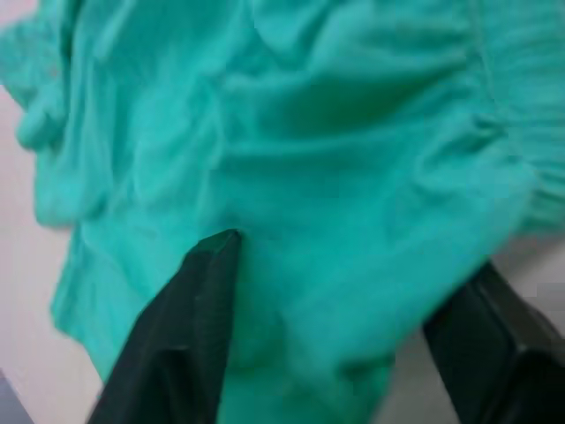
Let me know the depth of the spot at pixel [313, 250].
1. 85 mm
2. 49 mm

1

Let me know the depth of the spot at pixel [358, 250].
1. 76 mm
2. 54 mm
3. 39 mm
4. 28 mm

1

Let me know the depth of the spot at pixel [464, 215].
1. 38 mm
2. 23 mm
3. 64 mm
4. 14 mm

3

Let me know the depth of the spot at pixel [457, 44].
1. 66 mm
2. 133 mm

1

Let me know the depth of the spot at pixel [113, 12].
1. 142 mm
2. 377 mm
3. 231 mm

1

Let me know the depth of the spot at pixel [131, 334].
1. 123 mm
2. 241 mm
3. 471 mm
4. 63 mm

4

